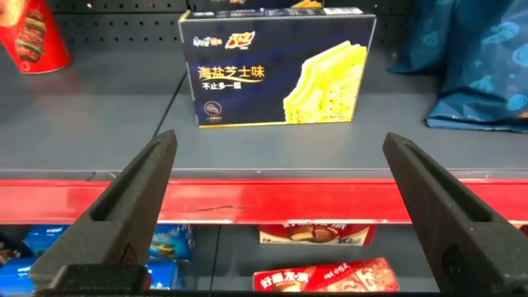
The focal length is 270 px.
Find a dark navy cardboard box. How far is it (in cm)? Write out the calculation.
Location: (275, 70)
Opposite edges: (186, 67), (366, 60)
Apparent span = sqrt((366 - 186)^2 + (67 - 60)^2) = 180 px
Real span: about 15.8 cm
Depth = focal length * real span / apparent span = 270 * 15.8 / 180 = 23.7 cm
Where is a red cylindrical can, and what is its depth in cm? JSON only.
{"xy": [33, 37], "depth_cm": 34.7}
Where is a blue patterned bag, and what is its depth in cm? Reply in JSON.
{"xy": [470, 66], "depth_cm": 25.3}
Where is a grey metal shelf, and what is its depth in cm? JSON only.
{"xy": [124, 140], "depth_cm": 26.3}
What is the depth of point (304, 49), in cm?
22.8
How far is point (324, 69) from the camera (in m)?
0.24
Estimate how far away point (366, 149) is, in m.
0.24
